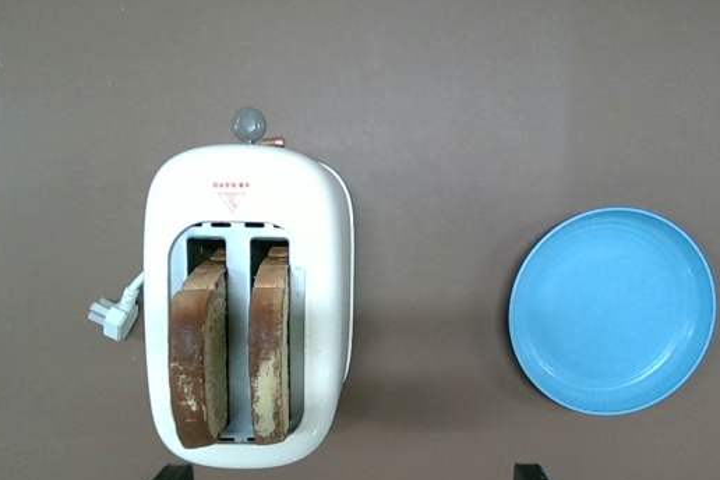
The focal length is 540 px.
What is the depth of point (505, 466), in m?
0.545
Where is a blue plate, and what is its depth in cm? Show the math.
Location: (613, 303)
Opposite edges: (510, 311), (715, 311)
Size in the image = 715 - 510 = 205 px
True size ~ 19.6 cm
Depth = focal length * true size / size in the image = 540 * 19.6 / 205 = 51.6 cm
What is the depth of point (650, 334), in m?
0.527
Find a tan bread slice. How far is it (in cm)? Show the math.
Location: (268, 310)
Opposite edges: (250, 346), (288, 345)
Size in the image = sqrt((288 - 250)**2 + (346 - 345)**2) = 38 px
True size ~ 2.1 cm
Depth = focal length * true size / size in the image = 540 * 2.1 / 38 = 29.8 cm
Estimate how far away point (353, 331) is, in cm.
52.5
